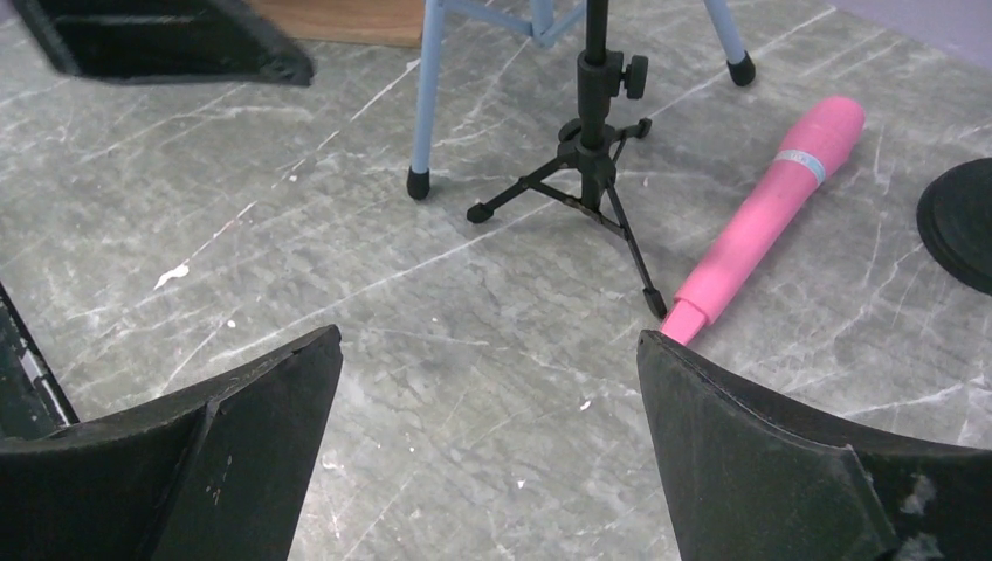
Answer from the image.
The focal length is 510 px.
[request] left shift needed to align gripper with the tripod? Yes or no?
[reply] No
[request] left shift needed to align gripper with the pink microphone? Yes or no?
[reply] No
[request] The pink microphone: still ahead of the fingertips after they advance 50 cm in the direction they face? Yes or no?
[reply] No
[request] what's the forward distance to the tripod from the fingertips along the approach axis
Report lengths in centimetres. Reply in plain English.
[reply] Around 18.5 cm forward.
